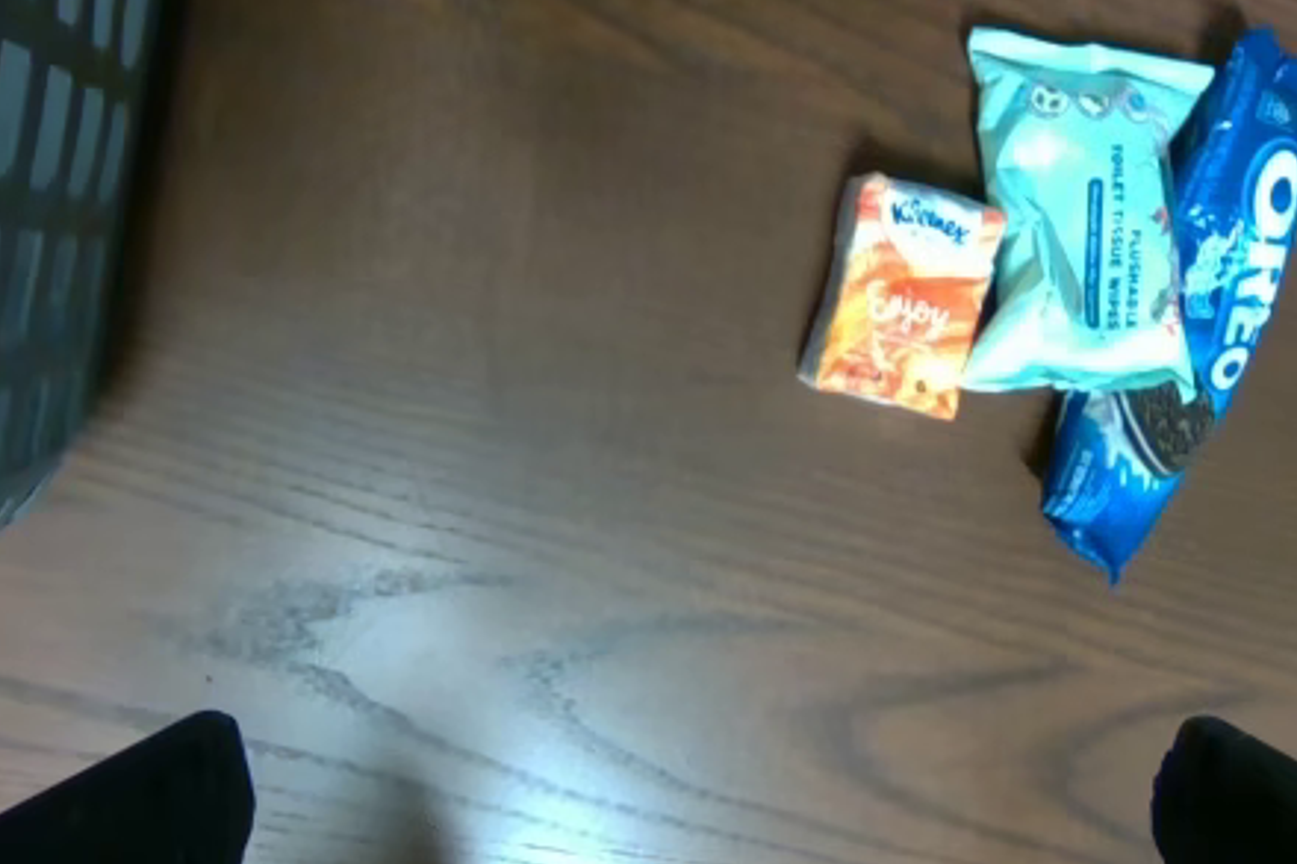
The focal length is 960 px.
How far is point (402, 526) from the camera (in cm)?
32.5
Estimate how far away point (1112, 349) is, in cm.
31.7
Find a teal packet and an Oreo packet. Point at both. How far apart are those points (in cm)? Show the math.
Teal packet: at (1086, 104), depth ≈ 31.1 cm
Oreo packet: at (1251, 145), depth ≈ 32.5 cm
Difference in the image plane ≈ 6.4 cm
Depth difference = 32.5 - 31.1 = 1.4 cm
Straight-line distance = √(difference in the image plane² + depth difference²) = √(6.4² + 1.4²) = 6.6 cm
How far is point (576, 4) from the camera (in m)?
0.313
